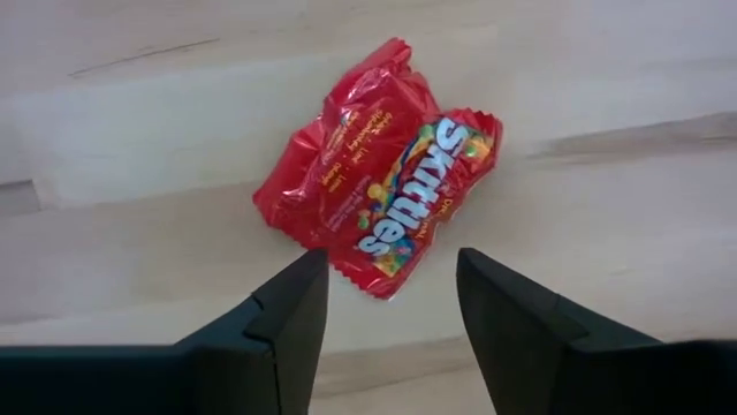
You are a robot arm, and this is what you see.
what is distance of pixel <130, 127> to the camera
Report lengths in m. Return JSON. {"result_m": 0.145}
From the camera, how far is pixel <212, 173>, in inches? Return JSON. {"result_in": 5.8}
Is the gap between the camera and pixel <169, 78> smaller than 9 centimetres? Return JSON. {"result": false}
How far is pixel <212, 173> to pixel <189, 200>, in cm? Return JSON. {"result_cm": 1.5}
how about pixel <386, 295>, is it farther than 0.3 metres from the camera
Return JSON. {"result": false}
